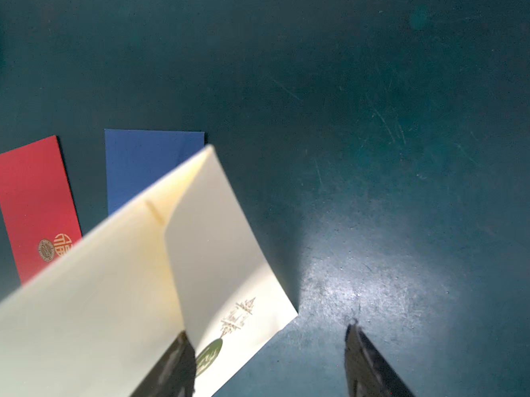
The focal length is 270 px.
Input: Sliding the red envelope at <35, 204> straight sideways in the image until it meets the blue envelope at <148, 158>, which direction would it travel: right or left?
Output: Right
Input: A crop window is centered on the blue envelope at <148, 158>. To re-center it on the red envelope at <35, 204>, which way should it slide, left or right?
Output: Left
